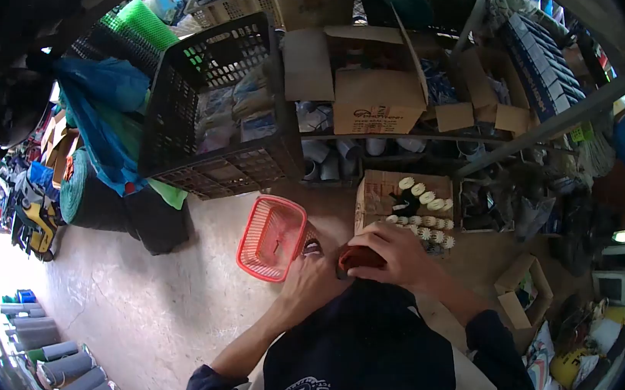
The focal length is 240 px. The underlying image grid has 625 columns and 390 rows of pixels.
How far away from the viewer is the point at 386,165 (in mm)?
1122

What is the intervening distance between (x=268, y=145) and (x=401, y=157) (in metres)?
0.775

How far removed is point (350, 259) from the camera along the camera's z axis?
1.069 ft

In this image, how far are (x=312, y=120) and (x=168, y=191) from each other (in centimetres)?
49.5

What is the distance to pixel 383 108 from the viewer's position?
1.698 feet

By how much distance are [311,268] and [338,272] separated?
41 mm

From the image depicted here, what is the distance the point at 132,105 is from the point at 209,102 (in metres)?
0.340

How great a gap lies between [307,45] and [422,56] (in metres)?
0.415

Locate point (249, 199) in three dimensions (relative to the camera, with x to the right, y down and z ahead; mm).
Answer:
(-405, 30, 1485)

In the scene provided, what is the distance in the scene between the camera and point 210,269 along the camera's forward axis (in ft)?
4.828

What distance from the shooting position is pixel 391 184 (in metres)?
1.110

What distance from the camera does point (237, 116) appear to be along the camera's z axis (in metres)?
0.652

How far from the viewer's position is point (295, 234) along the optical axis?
146.5 cm

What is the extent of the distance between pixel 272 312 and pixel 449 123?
0.647 metres

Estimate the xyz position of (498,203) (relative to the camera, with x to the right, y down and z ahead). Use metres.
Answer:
(1.130, 0.058, 1.097)

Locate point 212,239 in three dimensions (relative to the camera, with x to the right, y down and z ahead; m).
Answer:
(-0.681, 0.305, 1.491)

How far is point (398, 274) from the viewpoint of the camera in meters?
0.326

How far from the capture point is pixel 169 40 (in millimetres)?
1099
